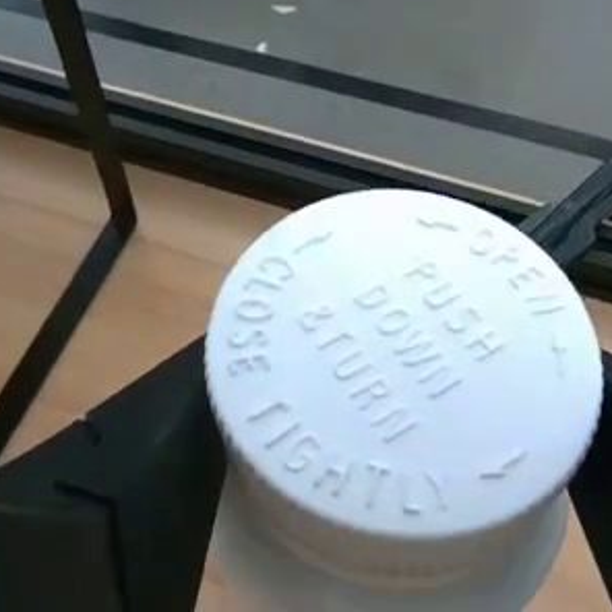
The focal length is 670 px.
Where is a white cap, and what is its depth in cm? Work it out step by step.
Pixel: (404, 364)
Edges: (327, 200), (485, 562)
Size in the image = √((485 - 327)² + (562 - 200)²) = 395 px
Real size ≈ 5.2 cm
Distance = focal length · real size / size in the image = 670 · 5.2 / 395 = 8.8 cm
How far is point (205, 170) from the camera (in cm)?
27.6
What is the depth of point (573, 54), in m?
1.796
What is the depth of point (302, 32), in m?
1.791
